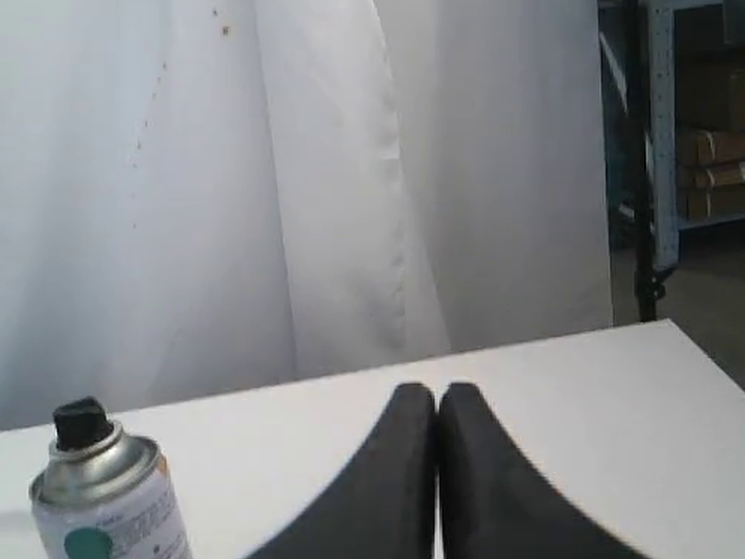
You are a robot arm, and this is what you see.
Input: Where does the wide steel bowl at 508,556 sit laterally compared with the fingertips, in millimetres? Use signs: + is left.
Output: wide steel bowl not found
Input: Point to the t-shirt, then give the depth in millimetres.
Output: no t-shirt in view
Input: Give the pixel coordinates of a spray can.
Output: 105,547
